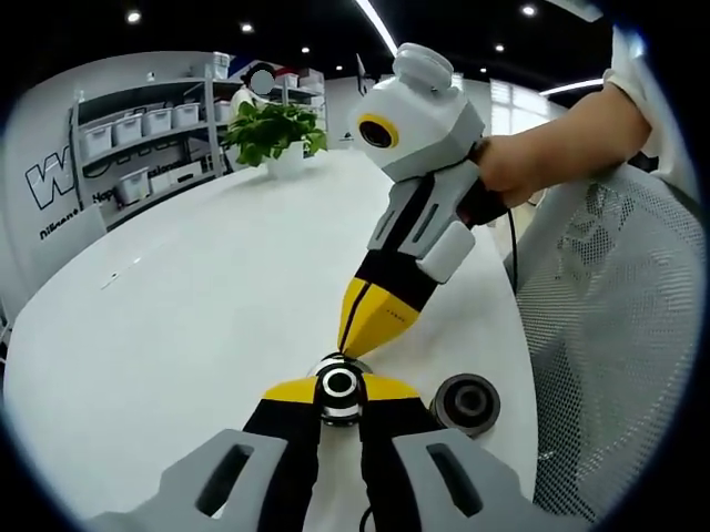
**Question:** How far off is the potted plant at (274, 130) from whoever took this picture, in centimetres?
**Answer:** ~63.3 cm

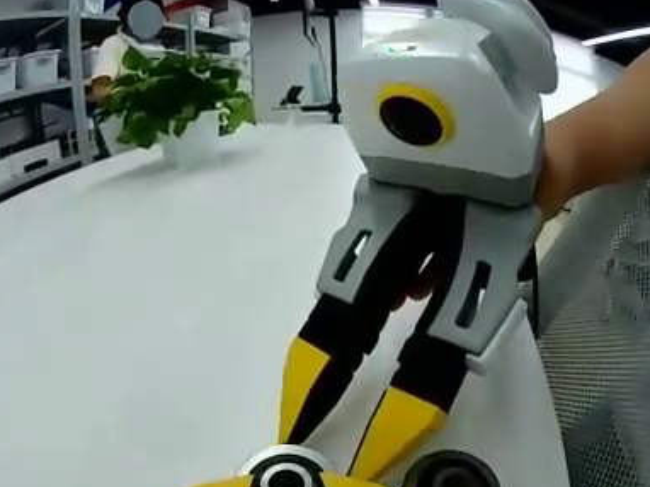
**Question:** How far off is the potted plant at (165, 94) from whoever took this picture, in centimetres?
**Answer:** ~68.1 cm

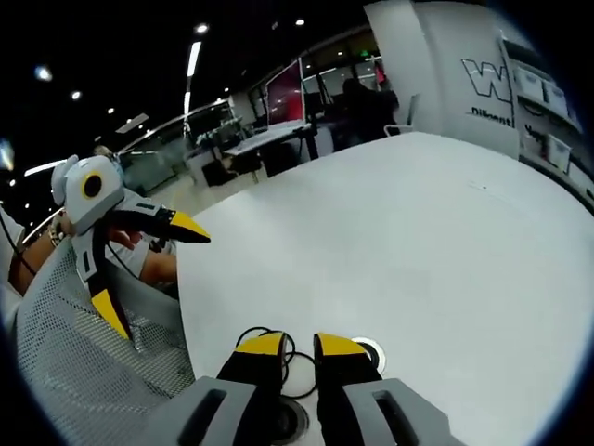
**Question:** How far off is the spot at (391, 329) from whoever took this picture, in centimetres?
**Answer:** ~14.8 cm

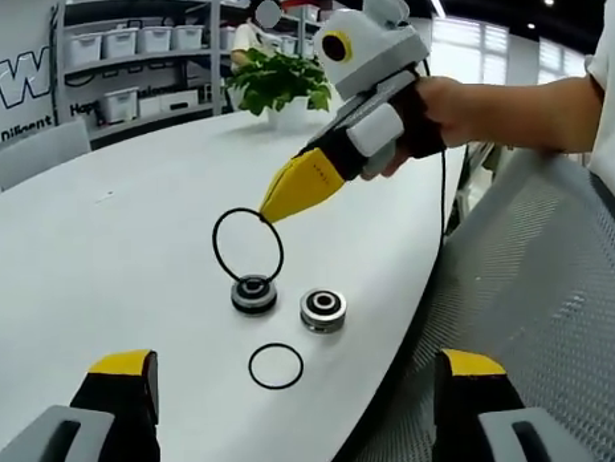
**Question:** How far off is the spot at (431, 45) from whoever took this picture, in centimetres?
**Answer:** ~436.6 cm

